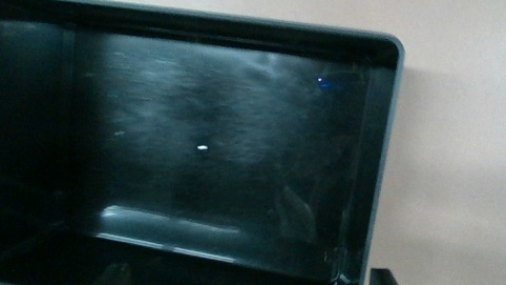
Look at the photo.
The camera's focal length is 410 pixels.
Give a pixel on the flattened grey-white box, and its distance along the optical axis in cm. I don't see a flattened grey-white box.
